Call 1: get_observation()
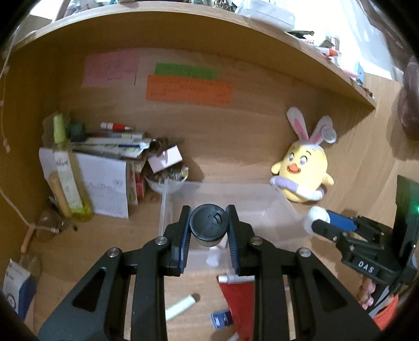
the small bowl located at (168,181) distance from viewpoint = 30.5 cm
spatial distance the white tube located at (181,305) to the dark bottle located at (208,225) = 16.7 cm
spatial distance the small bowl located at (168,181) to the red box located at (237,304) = 24.7 cm
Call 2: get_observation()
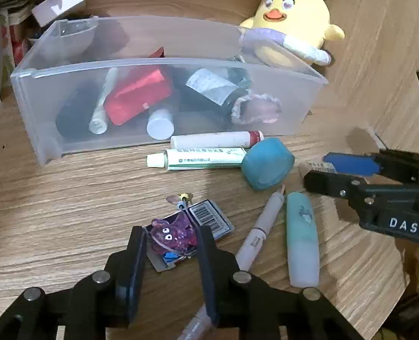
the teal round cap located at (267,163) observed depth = 15.7 cm
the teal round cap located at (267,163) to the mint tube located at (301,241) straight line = 5.7 cm
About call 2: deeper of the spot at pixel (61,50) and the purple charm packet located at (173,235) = The spot at pixel (61,50)
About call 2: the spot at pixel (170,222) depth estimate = 13.1 cm
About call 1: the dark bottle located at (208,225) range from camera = 9.6 cm
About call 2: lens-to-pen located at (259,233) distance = 13.8 cm
